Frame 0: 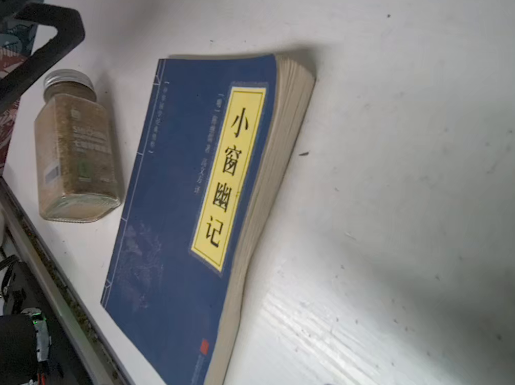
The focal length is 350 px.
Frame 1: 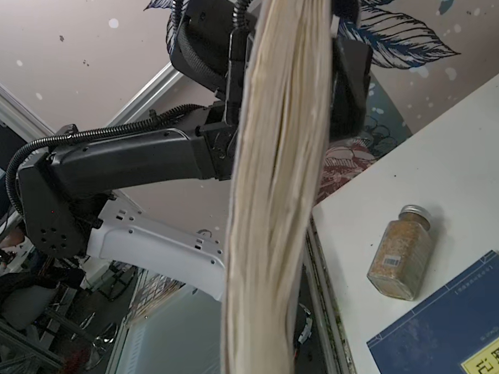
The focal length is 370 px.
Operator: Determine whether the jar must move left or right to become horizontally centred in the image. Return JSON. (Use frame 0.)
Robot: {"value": "right"}
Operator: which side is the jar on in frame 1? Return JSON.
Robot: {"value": "right"}
